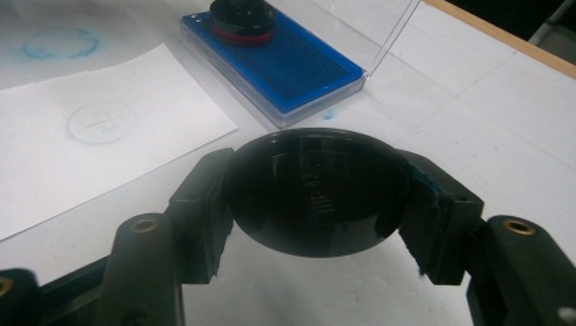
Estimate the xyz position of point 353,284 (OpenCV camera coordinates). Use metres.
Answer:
(0.032, 0.059, 0.141)

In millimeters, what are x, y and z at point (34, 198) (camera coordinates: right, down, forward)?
(-125, 18, 145)

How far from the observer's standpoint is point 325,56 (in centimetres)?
23.6

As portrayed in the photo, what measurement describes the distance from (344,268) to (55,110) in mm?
195

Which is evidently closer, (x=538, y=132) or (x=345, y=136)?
(x=345, y=136)

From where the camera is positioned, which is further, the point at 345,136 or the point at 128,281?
the point at 345,136

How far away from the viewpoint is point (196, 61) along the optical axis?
0.762 feet

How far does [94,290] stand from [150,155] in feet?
0.386

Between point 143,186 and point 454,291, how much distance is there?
0.555ft

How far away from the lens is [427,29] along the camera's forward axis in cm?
33.0

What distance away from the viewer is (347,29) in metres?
0.302

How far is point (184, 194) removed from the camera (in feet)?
0.243

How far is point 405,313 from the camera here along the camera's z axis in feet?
0.448

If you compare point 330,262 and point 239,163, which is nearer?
point 239,163

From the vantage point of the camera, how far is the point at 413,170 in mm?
91

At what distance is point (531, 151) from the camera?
22.4 centimetres

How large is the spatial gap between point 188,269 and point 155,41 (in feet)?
0.742
